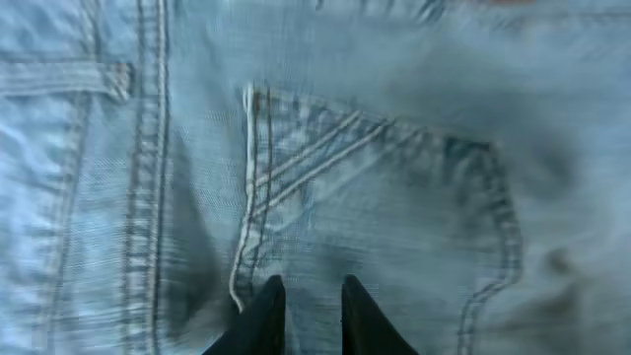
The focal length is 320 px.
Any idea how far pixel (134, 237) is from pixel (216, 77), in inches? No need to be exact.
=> Approximately 3 inches.
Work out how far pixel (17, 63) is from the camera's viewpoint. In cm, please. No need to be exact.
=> 14 centimeters.
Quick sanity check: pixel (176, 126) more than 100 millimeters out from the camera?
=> Yes.
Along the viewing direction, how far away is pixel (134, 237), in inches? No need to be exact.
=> Depth: 6 inches.
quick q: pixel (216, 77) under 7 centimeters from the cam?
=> No.
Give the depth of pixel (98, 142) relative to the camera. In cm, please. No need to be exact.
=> 15 centimeters.
